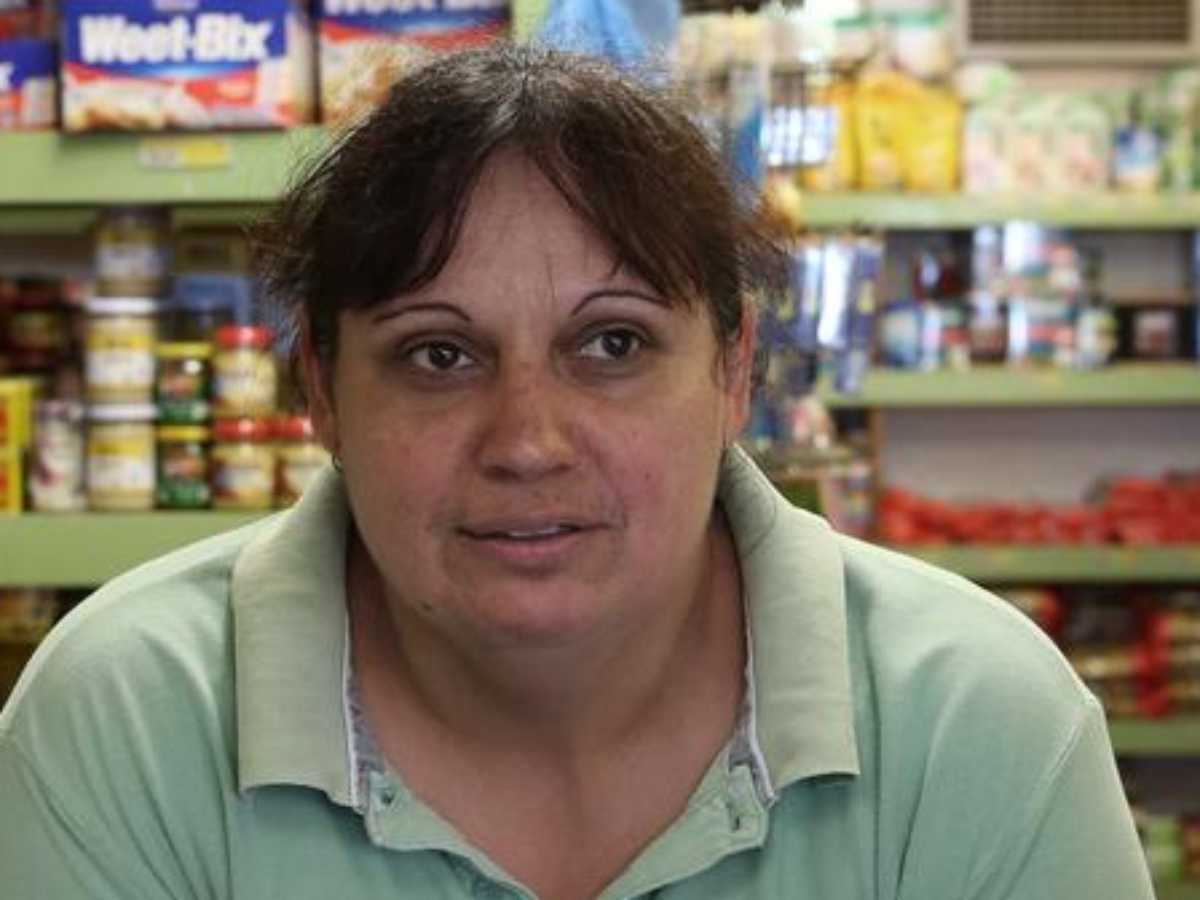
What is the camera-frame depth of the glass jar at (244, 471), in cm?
323.2
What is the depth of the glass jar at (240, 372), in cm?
322.9
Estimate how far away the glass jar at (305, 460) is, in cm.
326.6
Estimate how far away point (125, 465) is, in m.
3.219
